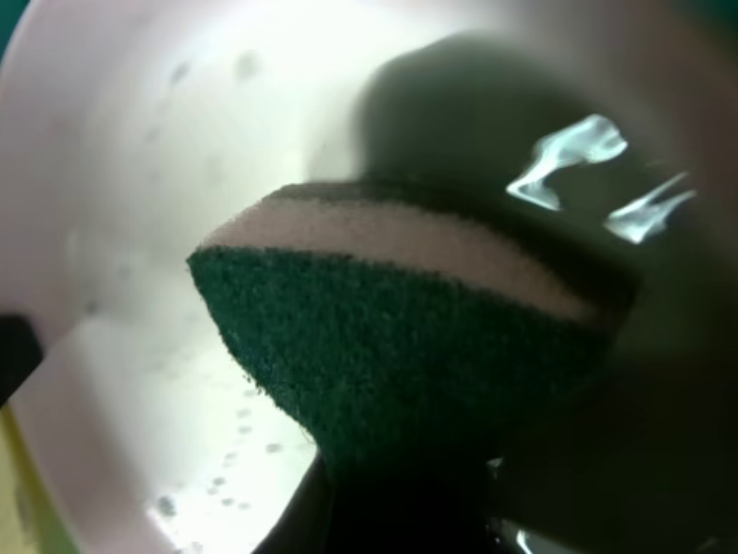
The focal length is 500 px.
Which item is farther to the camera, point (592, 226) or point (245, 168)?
point (245, 168)

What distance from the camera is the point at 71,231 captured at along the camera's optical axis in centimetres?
12.9

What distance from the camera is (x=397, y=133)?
8.2 centimetres

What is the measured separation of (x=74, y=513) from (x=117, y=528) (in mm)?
13

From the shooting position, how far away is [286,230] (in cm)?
7.0

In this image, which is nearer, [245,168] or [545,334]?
[545,334]

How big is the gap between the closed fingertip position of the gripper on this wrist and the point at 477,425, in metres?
0.035

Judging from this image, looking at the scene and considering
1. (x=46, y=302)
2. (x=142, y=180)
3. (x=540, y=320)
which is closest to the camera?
(x=540, y=320)

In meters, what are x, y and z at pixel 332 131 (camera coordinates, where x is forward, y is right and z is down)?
(0.088, -0.006, -0.026)

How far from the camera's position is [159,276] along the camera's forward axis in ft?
0.401

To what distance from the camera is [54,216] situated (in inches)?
5.01

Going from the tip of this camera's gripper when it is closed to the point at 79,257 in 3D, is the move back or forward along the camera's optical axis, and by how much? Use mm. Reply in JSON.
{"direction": "forward", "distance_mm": 37}

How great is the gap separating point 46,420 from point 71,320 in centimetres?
3.1

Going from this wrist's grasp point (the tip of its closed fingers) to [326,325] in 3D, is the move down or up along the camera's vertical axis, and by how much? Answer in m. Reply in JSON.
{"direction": "up", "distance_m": 0.028}

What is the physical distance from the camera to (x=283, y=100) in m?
0.089

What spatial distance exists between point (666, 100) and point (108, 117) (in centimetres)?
10.7

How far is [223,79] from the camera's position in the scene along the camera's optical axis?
93 mm

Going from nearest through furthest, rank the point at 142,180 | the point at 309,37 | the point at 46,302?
the point at 309,37 → the point at 142,180 → the point at 46,302

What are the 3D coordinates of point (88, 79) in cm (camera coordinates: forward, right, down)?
(10.4, -5.9, -4.2)

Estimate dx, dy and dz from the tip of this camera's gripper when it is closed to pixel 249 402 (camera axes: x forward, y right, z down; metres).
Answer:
(0.023, -0.028, -0.005)

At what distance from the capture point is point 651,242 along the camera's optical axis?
6.8 cm

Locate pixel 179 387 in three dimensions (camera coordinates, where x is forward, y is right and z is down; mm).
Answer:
(129, -49, 28)

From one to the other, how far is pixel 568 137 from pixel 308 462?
8.8 centimetres

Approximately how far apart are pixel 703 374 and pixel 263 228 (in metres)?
0.066

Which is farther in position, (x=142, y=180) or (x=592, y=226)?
(x=142, y=180)

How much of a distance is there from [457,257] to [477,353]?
0.012 m

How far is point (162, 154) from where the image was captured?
10.9 cm
